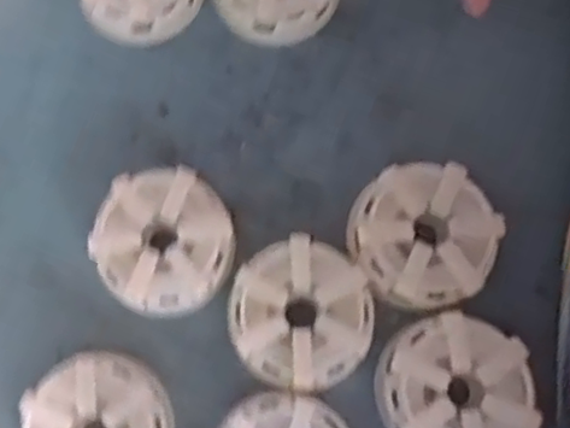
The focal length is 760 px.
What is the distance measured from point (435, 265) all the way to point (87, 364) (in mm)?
164

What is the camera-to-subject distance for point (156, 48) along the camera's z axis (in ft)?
1.28

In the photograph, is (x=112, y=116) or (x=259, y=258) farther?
(x=112, y=116)

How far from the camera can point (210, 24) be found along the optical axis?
1.283ft

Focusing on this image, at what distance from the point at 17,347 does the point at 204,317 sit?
9.1 centimetres

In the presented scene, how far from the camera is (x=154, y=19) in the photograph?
1.237 feet

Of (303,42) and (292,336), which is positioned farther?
(303,42)

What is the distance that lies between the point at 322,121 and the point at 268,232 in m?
0.06

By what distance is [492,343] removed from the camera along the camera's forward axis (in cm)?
34.5

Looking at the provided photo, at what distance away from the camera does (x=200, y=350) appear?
0.37m

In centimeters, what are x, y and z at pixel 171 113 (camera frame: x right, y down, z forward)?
(-5.9, -5.2, 38.6)

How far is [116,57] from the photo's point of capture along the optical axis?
0.39 m

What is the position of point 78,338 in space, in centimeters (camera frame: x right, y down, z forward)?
(-10.0, 6.0, 36.5)

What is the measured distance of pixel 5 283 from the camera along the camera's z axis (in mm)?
368

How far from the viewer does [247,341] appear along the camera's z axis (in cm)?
34.0

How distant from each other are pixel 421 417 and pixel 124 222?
155 mm

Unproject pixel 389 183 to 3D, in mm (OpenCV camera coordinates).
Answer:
(49, -14, 361)

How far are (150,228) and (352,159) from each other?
11.1 cm

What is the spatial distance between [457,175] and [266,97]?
103mm

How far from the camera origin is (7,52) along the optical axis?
1.268 feet

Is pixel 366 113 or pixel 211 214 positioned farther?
pixel 366 113
